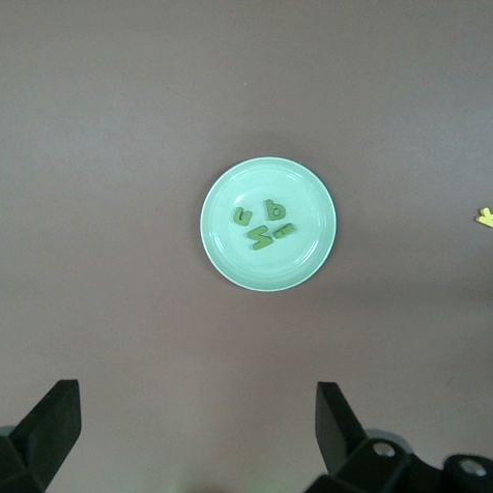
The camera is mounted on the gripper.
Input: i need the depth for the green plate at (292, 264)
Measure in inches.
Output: It's 24.4 inches away.
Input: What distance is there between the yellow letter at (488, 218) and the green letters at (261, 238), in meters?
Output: Straight line: 0.338 meters.
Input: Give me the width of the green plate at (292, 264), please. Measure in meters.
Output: 0.198 meters or so.
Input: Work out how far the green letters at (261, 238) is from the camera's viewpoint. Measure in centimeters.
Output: Maybe 61.6 centimeters.
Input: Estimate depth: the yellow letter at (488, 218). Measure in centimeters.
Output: Roughly 59.3 centimeters.
